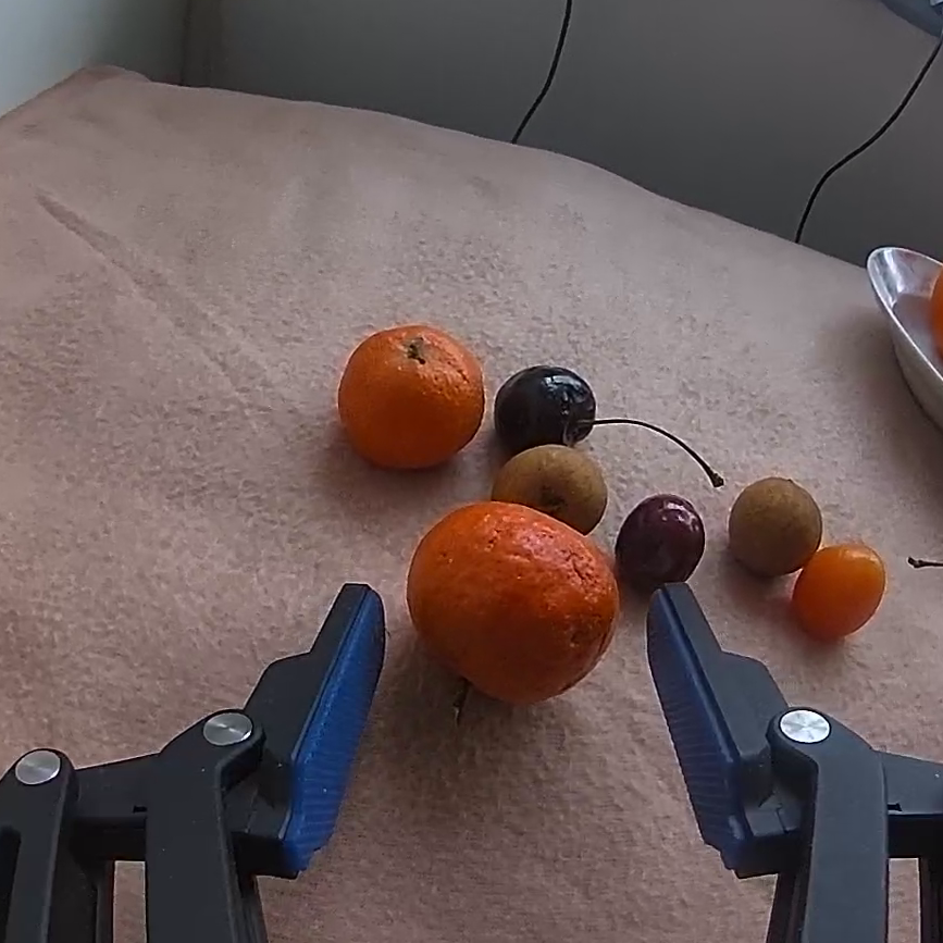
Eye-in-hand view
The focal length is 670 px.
- 9 cm wide hole, the tangerine at (515, 600) pass or not
Return a boolean.
= true
- What's the spatial distance between the peach cloth at (30, 478) and the tangerine at (515, 600), in cm? Digits only.
= 12.0
- At what distance from the camera does the tangerine at (515, 600) appear, in cm? Digits only.
= 11.0
- Range to the peach cloth, in cm? Digits only.
= 13.0
